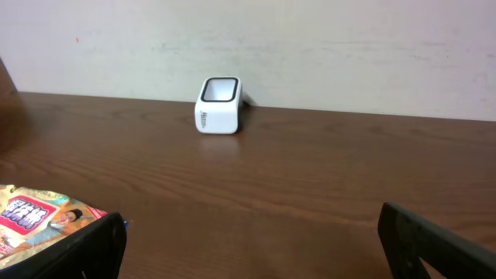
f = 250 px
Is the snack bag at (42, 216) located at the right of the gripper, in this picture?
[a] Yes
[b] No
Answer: b
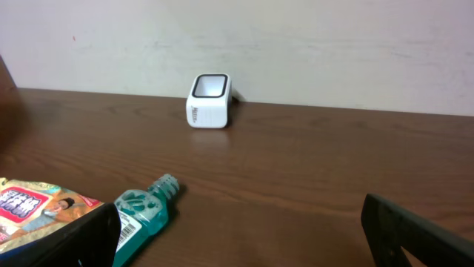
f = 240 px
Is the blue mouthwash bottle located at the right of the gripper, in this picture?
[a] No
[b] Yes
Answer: a
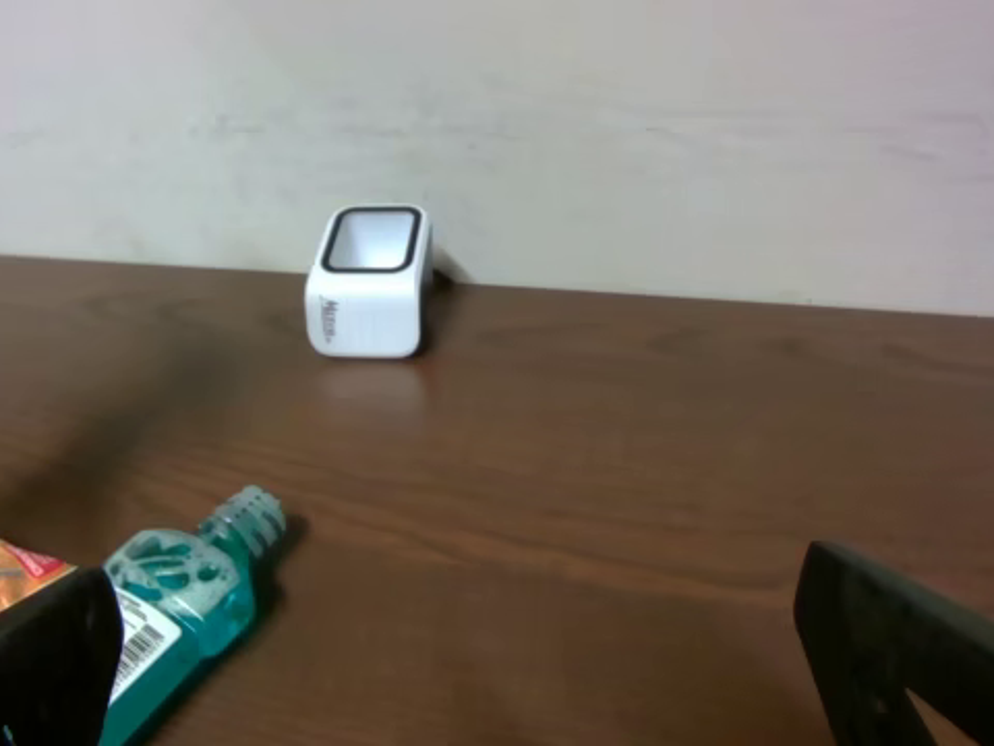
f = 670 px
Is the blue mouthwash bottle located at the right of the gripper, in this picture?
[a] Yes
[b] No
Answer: b
